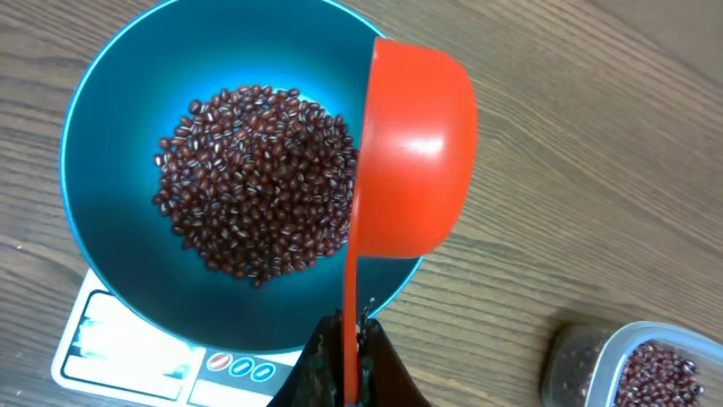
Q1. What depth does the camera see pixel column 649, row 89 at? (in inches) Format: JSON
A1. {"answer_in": 14.1}

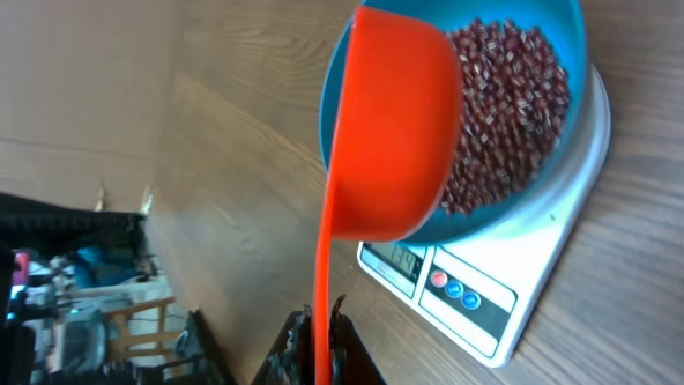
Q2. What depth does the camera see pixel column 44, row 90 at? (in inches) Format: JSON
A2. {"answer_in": 28.6}

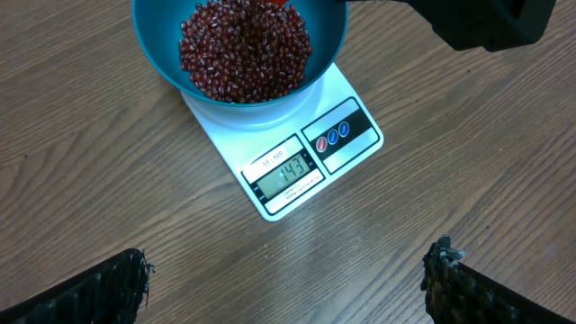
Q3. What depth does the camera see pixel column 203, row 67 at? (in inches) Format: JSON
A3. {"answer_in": 10.5}

